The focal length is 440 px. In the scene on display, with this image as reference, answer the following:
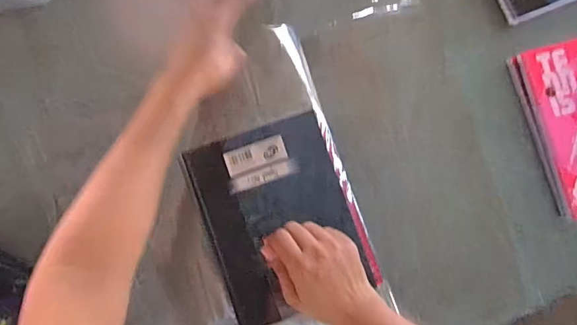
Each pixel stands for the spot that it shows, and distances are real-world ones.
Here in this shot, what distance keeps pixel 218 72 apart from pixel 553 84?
37.8 cm

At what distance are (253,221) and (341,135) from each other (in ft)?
0.509

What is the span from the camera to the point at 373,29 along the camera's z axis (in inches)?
21.30

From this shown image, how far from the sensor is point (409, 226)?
1.696 ft

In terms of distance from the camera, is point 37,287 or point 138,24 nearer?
point 37,287

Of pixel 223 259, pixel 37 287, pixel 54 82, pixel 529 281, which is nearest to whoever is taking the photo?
pixel 37 287

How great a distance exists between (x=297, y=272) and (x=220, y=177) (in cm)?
13.2

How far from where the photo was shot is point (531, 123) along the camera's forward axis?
0.523 meters

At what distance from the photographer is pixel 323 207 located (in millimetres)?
454

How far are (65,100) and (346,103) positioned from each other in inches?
13.48

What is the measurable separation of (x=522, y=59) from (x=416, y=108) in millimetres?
130

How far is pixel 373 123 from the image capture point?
0.528 m

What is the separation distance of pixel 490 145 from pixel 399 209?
133mm

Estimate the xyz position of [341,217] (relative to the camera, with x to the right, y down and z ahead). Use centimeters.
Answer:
(5.4, 5.8, 45.1)

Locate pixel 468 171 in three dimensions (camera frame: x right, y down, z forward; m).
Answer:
(0.213, 0.013, 0.527)

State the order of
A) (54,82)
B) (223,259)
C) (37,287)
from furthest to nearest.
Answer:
(54,82) → (223,259) → (37,287)

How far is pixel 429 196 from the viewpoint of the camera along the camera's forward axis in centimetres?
51.9

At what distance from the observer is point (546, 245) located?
0.499 m

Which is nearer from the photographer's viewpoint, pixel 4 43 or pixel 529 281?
pixel 529 281

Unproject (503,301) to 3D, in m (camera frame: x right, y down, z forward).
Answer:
(0.243, 0.158, 0.490)

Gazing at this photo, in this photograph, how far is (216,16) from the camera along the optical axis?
455 millimetres

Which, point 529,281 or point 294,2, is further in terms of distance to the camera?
point 294,2

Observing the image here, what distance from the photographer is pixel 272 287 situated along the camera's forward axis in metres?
0.442
